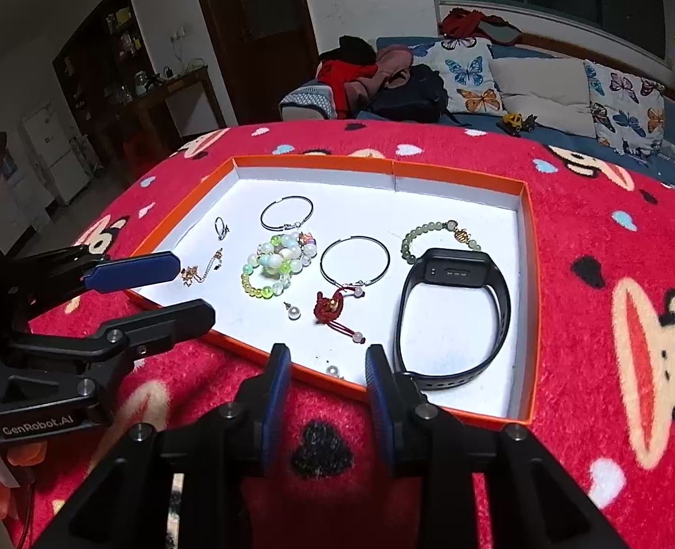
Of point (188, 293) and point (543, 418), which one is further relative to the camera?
point (188, 293)

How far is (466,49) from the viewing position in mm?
1139

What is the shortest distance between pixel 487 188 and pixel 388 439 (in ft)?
0.717

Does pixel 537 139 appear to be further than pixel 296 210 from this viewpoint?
Yes

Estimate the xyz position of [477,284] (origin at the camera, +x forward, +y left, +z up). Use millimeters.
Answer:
(178, -89, -6)

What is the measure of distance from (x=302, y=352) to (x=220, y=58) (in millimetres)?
2586

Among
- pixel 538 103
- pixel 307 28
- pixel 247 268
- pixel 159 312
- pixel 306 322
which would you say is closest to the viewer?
pixel 159 312

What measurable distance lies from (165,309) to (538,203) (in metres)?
0.294

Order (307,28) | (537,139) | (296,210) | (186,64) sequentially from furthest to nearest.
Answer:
(186,64) → (307,28) → (537,139) → (296,210)

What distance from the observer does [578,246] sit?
19.0cm

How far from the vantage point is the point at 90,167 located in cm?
313.9

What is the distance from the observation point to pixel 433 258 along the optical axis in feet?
0.569

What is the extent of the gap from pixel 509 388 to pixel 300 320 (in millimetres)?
131

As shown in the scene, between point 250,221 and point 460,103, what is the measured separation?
139.3cm

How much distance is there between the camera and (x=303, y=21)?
4.773ft

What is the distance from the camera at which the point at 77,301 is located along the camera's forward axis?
0.246 metres

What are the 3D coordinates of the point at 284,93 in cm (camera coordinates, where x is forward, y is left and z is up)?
(207.1, 41.3, 143.2)

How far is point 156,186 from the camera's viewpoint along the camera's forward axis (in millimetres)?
397

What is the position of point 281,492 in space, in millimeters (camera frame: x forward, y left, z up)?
(120, 27, -108)

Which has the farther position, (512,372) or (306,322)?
(306,322)

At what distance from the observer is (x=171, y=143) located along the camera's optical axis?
2.523 meters

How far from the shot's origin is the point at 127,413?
0.155 metres

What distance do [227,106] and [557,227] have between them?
2687 mm
